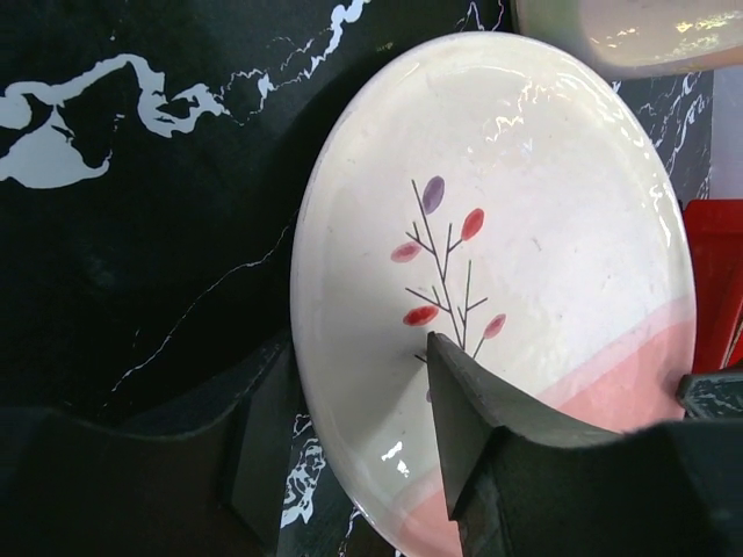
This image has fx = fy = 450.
my fingertips and the pink-cream plate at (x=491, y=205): how far apart? Use inches. Digits only.
2.9

